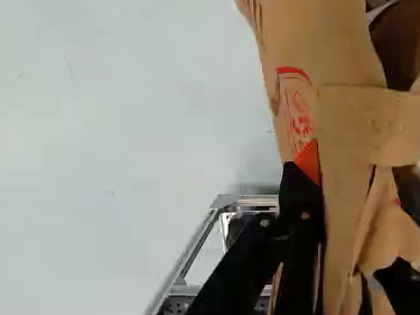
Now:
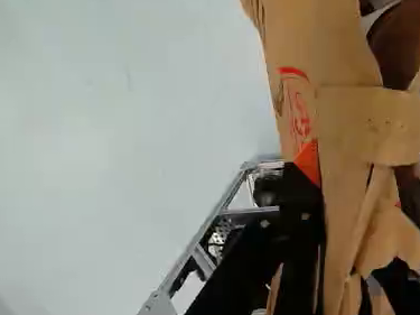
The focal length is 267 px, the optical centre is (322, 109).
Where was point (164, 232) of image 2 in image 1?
[112, 266]
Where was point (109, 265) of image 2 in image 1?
[45, 297]
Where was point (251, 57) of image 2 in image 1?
[236, 64]
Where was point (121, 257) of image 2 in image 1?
[60, 289]
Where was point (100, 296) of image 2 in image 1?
out of view
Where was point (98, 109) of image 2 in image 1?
[32, 112]
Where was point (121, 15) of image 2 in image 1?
out of view
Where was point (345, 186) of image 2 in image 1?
moved
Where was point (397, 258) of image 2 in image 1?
on the gripper
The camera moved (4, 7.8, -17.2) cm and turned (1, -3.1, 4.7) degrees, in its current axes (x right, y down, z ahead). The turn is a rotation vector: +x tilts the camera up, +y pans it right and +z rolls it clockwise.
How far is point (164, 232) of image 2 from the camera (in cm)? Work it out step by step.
Match in image 1: (112, 266)
Lens distortion: too large to triangulate
Estimated depth ~ 97.7 cm
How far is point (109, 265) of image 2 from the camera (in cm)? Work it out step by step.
Match in image 1: (45, 297)
Lens distortion: too large to triangulate
Estimated depth ~ 102.2 cm
